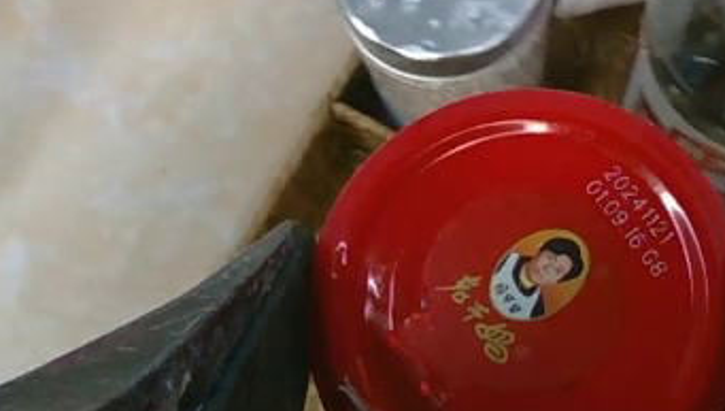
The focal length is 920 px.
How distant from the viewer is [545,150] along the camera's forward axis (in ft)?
0.436

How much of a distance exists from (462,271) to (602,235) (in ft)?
0.068

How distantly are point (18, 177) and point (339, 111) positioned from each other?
6.08 inches

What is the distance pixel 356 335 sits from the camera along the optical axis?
0.135 meters

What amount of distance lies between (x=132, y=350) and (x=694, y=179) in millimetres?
77

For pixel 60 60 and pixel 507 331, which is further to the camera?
pixel 60 60

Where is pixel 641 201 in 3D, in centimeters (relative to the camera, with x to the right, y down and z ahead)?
(4.0, 0.0, 12.8)

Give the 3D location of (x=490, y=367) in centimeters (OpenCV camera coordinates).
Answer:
(1.8, 2.2, 13.0)

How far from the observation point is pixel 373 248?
137 millimetres

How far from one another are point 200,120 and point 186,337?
31.2 cm

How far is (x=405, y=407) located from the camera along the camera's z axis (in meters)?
0.132

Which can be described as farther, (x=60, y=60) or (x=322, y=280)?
(x=60, y=60)

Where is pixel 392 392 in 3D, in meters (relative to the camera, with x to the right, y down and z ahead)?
(0.005, 0.026, 0.132)

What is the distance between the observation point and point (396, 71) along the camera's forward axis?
9.89 inches

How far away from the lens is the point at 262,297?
4.64 inches

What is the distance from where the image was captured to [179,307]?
4.49 inches

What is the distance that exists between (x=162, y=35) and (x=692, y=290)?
1.090 ft

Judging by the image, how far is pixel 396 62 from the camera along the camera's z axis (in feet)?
0.809

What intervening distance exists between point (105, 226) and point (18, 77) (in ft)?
0.256

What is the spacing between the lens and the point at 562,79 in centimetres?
38.2
